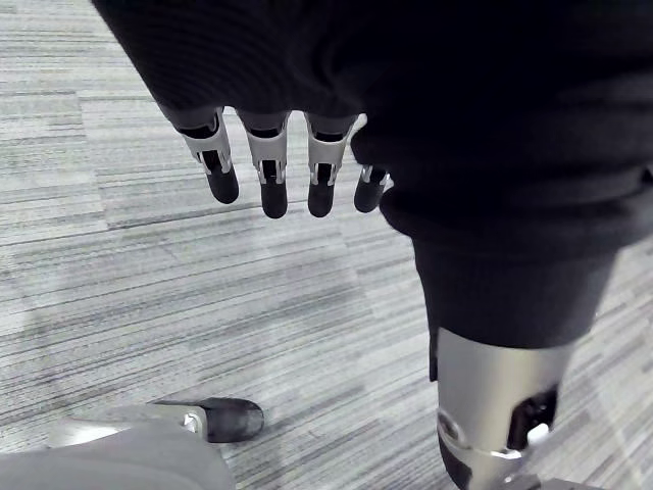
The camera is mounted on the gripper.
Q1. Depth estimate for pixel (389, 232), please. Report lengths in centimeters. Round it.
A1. About 79cm.

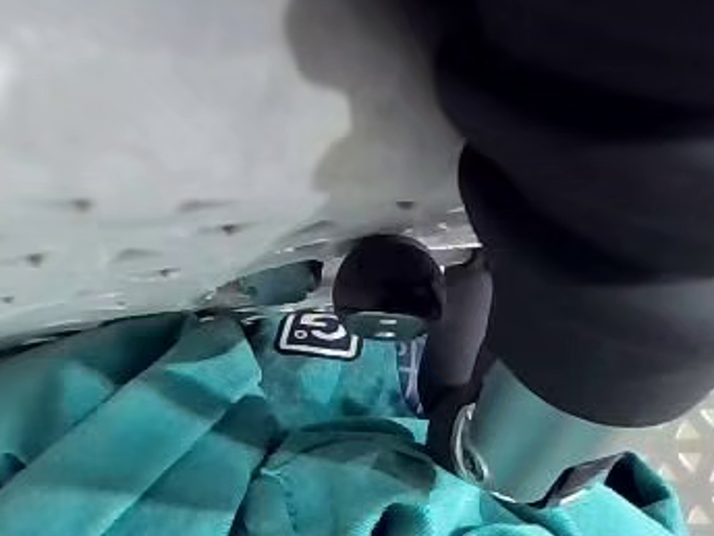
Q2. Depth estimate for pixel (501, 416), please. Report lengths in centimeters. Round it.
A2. About 9cm.

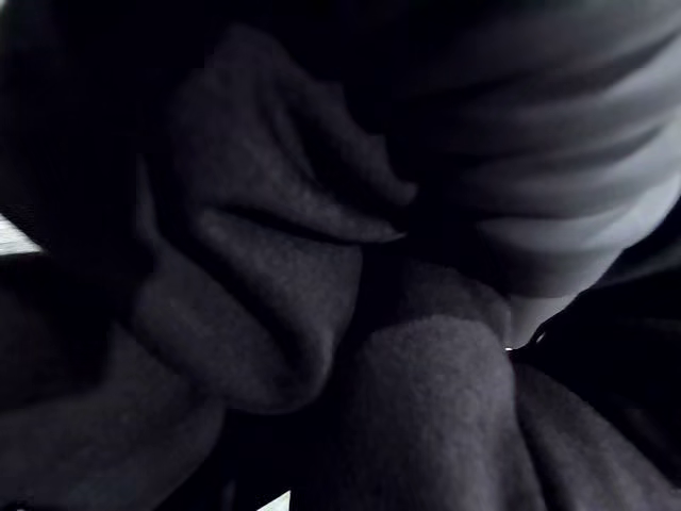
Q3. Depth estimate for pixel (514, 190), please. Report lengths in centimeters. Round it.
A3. About 6cm.

